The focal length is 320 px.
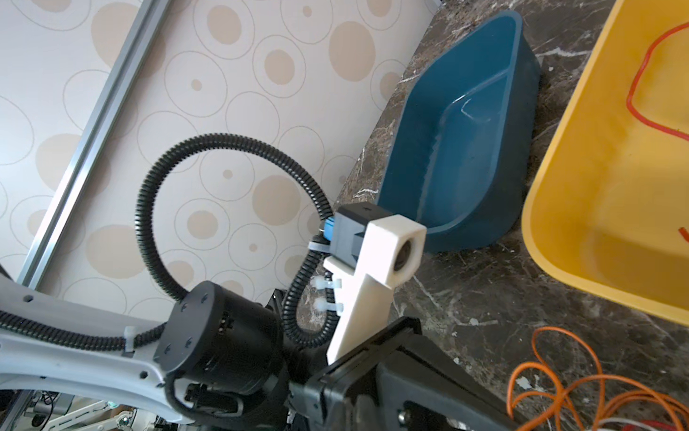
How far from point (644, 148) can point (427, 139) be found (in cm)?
24.3

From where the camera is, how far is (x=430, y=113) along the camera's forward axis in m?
0.45

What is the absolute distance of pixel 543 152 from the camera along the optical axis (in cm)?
30.1

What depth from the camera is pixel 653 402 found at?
0.17m

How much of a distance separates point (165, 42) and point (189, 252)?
36.5 cm

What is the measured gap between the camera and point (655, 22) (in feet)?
0.75

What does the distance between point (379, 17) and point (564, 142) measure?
0.58 meters

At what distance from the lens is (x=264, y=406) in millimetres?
211

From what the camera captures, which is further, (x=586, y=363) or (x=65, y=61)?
(x=65, y=61)

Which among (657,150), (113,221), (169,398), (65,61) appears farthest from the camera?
(113,221)

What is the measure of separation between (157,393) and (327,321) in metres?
0.14

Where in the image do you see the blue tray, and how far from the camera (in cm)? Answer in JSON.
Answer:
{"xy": [463, 151], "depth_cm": 39.3}

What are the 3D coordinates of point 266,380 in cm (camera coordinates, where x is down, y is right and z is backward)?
(10.3, -5.2, -20.6)

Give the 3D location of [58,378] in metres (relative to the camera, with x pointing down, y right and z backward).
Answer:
(0.111, -0.207, -0.227)

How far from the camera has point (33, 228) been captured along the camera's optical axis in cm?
57.2

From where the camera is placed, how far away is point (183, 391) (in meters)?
0.19

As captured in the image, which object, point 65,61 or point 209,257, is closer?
point 65,61

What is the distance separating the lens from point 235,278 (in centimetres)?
71.0
